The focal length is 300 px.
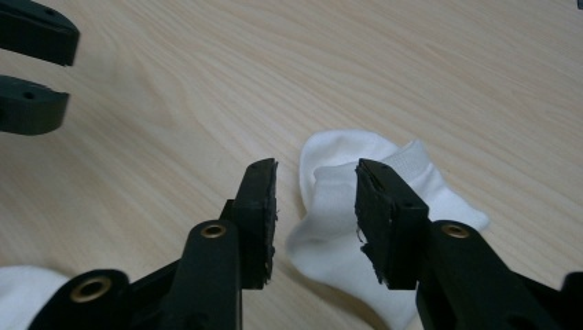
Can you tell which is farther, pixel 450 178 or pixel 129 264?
pixel 450 178

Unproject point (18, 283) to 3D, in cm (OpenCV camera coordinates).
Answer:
(-12.4, 5.4, 13.5)

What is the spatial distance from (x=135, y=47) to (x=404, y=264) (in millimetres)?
234

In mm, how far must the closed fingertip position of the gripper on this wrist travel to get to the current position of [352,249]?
53

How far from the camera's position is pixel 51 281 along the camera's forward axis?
137mm

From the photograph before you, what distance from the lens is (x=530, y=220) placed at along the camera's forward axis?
174mm

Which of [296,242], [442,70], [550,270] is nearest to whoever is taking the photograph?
[296,242]

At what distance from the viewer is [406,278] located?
76 mm

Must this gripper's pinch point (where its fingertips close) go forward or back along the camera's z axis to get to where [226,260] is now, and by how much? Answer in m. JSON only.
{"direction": "back", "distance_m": 0.053}

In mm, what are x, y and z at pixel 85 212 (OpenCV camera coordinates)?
(-110, 26, 160)

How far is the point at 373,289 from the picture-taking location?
0.447ft

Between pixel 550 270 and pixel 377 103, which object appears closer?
pixel 550 270

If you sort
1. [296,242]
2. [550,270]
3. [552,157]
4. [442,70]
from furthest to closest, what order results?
[442,70] → [552,157] → [550,270] → [296,242]

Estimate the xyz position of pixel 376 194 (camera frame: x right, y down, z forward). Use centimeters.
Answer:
(2.4, 0.8, 8.3)

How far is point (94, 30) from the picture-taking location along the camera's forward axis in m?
0.23

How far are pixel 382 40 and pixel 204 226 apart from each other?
22.8 cm

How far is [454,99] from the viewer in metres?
0.22

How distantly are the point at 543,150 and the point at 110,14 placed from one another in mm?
335

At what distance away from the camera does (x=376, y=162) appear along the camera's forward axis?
0.10 metres

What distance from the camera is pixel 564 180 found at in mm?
189

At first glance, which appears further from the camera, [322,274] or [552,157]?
[552,157]

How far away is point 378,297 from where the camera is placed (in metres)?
0.14

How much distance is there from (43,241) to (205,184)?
85mm

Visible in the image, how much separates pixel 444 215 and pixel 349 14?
0.615ft

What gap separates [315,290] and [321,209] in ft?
0.15

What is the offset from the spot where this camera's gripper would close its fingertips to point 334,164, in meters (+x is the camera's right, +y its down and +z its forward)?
(0.016, -0.007, 0.060)

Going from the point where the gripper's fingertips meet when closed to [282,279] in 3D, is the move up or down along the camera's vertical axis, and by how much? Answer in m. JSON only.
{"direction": "down", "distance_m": 0.051}
